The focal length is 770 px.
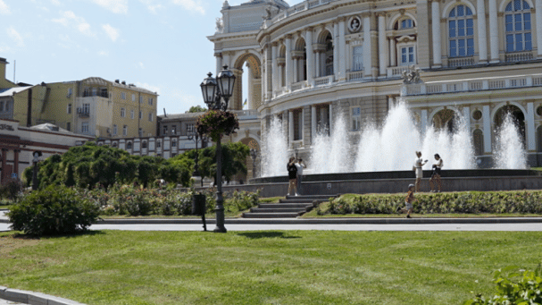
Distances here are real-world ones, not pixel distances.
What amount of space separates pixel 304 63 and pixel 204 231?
2165 inches

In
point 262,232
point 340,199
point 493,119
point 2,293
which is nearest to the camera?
point 2,293

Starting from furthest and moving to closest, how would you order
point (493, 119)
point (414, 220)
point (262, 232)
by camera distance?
point (493, 119), point (414, 220), point (262, 232)

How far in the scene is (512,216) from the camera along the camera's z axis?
23822 mm

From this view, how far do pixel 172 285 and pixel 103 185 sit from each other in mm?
51781

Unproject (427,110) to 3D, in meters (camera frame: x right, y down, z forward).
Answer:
(10.61, -2.82, 51.39)

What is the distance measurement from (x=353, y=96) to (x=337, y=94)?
1769 millimetres

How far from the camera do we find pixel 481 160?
151ft

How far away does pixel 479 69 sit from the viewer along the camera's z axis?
58.1 m

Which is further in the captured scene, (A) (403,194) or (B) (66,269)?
(A) (403,194)

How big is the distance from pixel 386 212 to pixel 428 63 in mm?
37568

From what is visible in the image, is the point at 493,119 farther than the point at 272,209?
Yes

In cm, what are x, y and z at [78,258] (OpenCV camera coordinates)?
(-381, 211, 1655)

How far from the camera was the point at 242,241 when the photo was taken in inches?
696

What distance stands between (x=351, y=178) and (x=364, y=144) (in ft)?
58.1

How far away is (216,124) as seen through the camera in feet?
71.4

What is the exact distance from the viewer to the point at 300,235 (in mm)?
19063

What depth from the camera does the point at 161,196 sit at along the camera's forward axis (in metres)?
32.7

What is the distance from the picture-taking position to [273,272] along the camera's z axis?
1285cm

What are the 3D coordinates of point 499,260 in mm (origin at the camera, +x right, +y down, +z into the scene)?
(3986, 1907, 13158)

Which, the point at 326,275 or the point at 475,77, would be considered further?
the point at 475,77

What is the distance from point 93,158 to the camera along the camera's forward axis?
218 feet

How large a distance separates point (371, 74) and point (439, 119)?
48.3 feet
